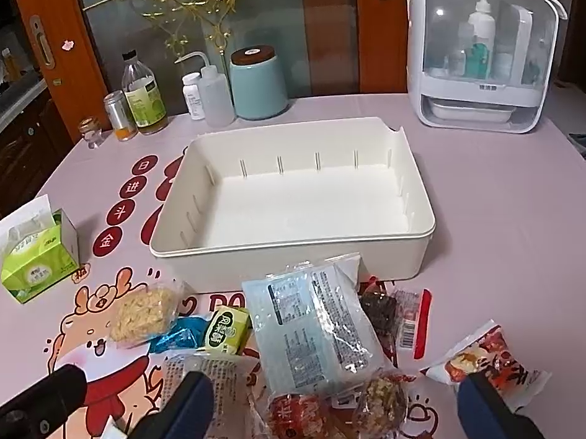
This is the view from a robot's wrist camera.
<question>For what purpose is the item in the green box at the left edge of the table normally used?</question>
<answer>The tissues are normally used for wiping hands, faces or small spills.</answer>
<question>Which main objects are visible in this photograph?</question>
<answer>Bin, packets, tissues, bottles, canister, cabinet</answer>
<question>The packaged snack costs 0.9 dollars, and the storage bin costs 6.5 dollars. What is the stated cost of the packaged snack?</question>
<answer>The packaged snack costs 0.9 dollars.</answer>
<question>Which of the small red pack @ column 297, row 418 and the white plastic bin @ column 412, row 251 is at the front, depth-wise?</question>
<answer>the small red pack</answer>
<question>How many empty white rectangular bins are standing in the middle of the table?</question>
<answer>One bin</answer>
